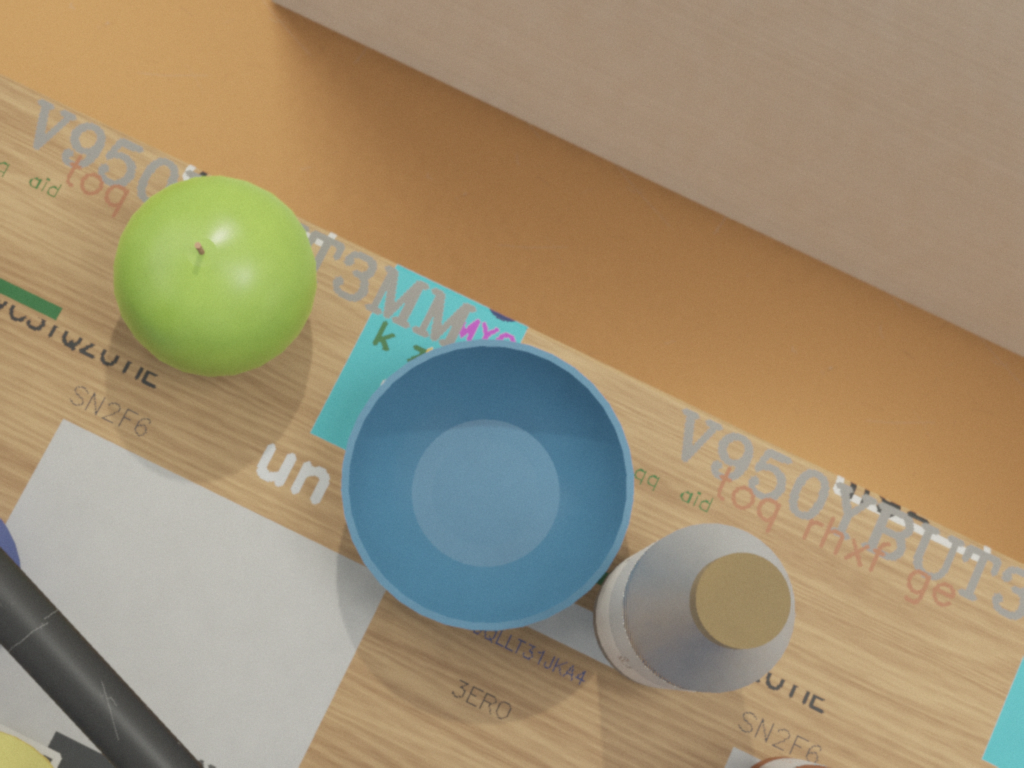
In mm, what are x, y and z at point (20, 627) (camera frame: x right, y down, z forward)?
(-165, 82, 515)

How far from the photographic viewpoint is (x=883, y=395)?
54.29 inches

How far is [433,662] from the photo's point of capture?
25.77 inches

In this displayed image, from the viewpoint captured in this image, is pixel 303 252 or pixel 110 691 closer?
pixel 110 691

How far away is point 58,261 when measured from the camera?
2.228 ft

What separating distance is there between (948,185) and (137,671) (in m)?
0.74

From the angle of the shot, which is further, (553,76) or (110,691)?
(553,76)

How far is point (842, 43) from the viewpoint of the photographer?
3.312 ft

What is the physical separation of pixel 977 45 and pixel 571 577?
48.9 cm

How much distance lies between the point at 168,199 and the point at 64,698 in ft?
0.68

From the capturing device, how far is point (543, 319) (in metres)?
1.38

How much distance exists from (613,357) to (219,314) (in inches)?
31.35

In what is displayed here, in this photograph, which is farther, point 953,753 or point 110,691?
point 953,753

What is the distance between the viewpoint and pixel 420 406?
658 mm

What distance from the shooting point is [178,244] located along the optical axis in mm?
605

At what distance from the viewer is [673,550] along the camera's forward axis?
0.53m

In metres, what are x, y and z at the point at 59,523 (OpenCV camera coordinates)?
(-0.195, 0.060, 0.658)
